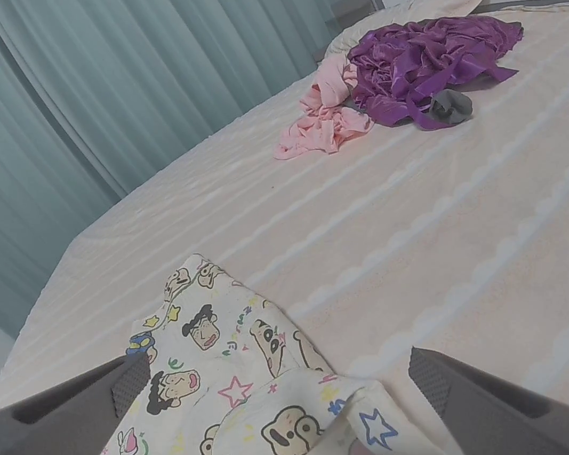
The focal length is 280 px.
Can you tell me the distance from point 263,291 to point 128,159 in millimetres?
1471

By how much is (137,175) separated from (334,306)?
1.553 metres

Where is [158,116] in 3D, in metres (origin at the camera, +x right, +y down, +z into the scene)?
(-0.684, -0.604, 1.356)

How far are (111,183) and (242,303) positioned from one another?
1.534 meters

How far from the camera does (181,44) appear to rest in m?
1.231

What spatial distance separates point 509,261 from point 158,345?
34.5 cm

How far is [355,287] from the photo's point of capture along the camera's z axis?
0.754ft

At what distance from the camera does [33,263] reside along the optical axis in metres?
1.492

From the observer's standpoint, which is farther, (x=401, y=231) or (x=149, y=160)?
(x=149, y=160)

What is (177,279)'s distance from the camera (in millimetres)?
341

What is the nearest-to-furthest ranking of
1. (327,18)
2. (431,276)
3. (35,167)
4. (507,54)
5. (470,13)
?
(431,276) → (507,54) → (470,13) → (35,167) → (327,18)

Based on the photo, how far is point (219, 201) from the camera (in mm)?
523

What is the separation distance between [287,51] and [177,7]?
664mm

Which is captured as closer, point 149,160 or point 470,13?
point 470,13

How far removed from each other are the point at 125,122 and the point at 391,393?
5.329ft

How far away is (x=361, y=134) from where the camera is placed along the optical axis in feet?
1.410

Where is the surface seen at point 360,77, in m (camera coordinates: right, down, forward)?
(0.142, -0.275, 0.463)

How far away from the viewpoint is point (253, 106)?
59.57 inches

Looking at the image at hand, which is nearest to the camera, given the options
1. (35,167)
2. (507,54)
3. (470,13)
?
(507,54)

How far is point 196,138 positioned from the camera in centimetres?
147.8

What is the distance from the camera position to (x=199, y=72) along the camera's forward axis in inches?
52.43

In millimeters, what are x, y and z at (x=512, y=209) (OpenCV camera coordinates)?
(196, -14, 199)
